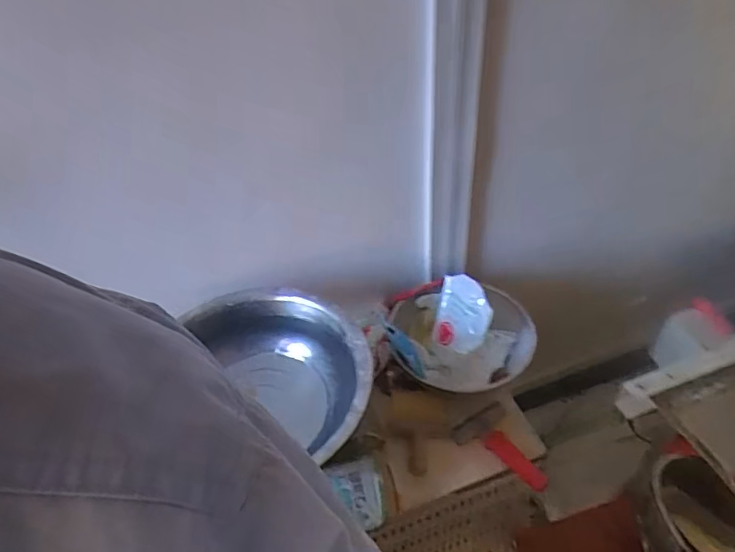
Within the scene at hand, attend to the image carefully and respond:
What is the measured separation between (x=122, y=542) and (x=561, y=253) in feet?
3.79

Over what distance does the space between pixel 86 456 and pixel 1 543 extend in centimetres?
2.3

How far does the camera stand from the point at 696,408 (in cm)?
100.7

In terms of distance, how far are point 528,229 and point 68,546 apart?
3.484 feet

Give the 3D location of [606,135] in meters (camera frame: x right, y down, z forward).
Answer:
(0.385, -0.225, 0.851)

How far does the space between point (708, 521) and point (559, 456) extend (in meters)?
0.57

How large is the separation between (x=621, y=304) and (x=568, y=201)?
0.51 metres

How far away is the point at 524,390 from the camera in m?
1.43

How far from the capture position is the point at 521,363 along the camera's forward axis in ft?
2.98

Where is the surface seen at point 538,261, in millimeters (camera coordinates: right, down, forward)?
(384, -33, 1184)

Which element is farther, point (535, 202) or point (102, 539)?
point (535, 202)

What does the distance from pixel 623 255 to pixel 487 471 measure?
63.0cm

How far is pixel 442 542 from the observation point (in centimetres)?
92.5

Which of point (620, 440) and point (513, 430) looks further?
point (620, 440)

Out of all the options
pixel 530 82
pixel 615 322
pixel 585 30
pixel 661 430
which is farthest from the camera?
pixel 615 322

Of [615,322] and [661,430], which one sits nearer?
[661,430]

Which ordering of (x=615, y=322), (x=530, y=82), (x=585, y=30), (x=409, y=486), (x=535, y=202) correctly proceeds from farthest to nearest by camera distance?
(x=615, y=322)
(x=535, y=202)
(x=409, y=486)
(x=530, y=82)
(x=585, y=30)

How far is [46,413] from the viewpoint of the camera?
12.5 cm

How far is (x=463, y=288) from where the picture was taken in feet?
2.91

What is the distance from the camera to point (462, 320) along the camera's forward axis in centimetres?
87.6

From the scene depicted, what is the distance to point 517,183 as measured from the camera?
96.2cm

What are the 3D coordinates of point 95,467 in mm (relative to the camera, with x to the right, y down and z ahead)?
(-63, 45, 123)

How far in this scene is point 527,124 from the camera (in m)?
0.79
